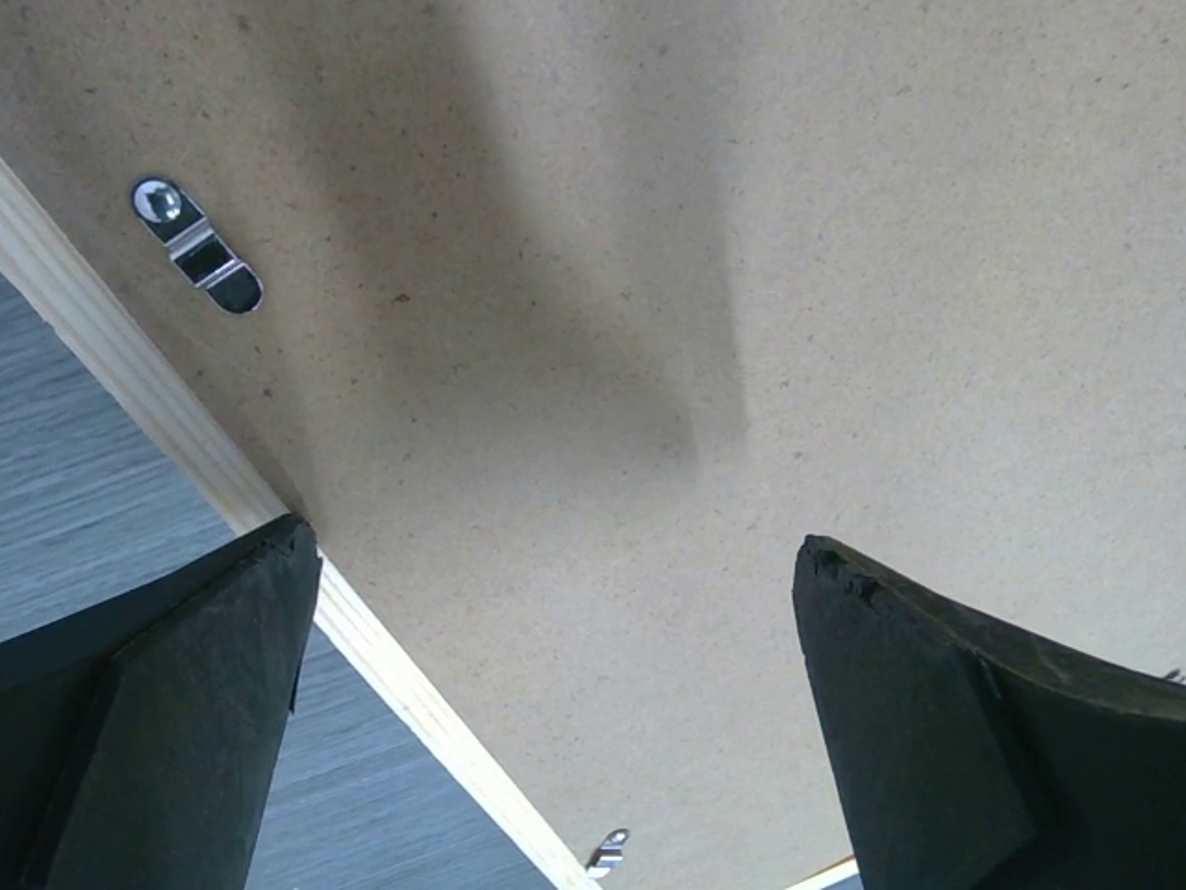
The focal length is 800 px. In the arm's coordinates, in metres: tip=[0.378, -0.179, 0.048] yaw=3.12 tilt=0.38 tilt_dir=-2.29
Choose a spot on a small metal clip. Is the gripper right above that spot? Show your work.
Small metal clip: at (165, 208)
Spot straight below the gripper: (534, 488)
Gap right in the image ≈ -0.054 m
Gap up in the image ≈ 0.063 m
Image right, in the arm's axes = (cos(yaw), sin(yaw)) = (cos(3.12), sin(3.12)) = (-1.000, 0.022)
Image up, in the arm's axes = (-sin(yaw), cos(yaw)) = (-0.022, -1.000)
Move = gap right × image right + gap up × image up = -0.054 × (-1.000, 0.022) + 0.063 × (-0.022, -1.000) = (0.053, -0.064) m
Target = tip + move = (0.378, -0.179) + (0.053, -0.064) = (0.431, -0.243) m
Distance to move = √(0.053² + (-0.064)²) = 0.083 m
Lined up (within 0.02 m)? 0.083 ≥ 0.02, so no
